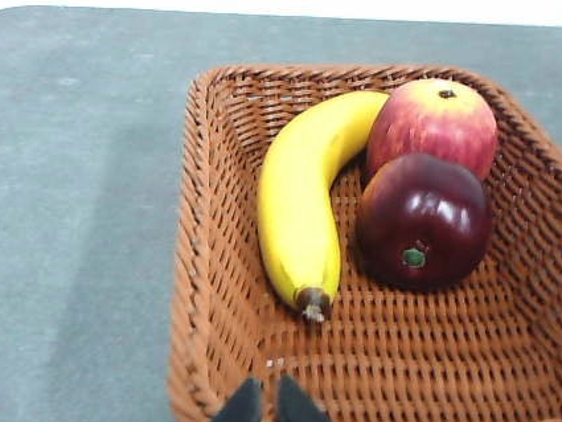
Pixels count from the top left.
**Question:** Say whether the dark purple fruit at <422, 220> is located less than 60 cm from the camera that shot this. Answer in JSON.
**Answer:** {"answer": true}

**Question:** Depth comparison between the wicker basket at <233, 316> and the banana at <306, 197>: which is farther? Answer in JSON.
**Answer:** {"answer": "banana"}

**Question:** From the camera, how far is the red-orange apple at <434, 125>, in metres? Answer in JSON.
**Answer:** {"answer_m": 0.315}

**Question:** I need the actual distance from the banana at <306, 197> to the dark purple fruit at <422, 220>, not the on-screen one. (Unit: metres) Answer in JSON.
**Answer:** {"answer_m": 0.056}

